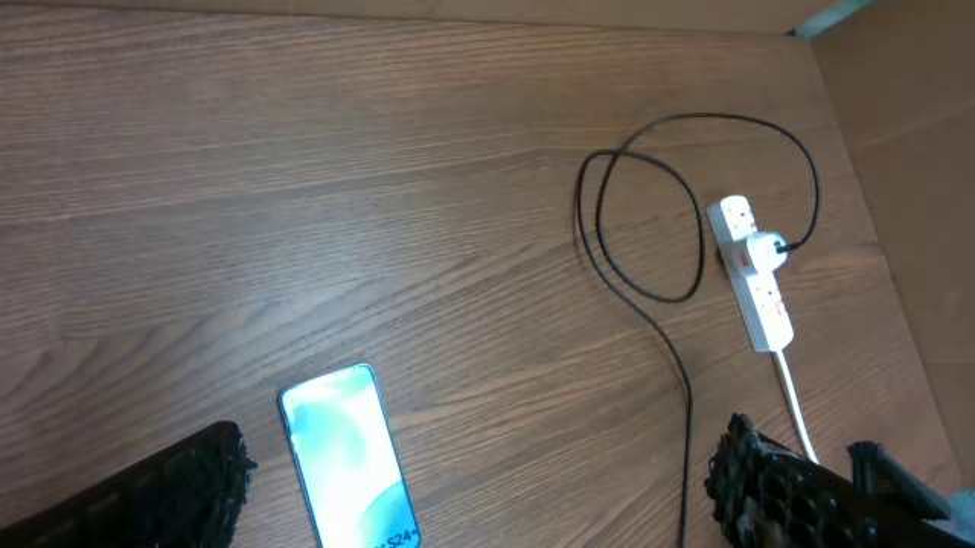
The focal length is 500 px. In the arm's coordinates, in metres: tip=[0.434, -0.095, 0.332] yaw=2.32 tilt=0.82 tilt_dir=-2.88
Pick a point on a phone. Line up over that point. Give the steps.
Phone: pixel (357, 497)
Where the gripper would land: (292, 408)
Offset right in the picture ≈ 0.055 m
Offset up in the picture ≈ -0.067 m
Picture right, in the arm's axes = (cos(yaw), sin(yaw)) = (cos(2.32), sin(2.32)) = (-0.681, 0.732)
Picture up, in the arm's axes = (-sin(yaw), cos(yaw)) = (-0.732, -0.681)
Move = offset right × picture right + offset up × picture up = 0.055 × (-0.681, 0.732) + (-0.067) × (-0.732, -0.681) = (0.012, 0.086) m
New position = tip + move = (0.434, -0.095) + (0.012, 0.086) = (0.446, -0.009) m
Distance to move = √(0.012² + 0.086²) = 0.087 m
Lined up to begin with (within 0.02 m)? 0.087 ≥ 0.02, so no
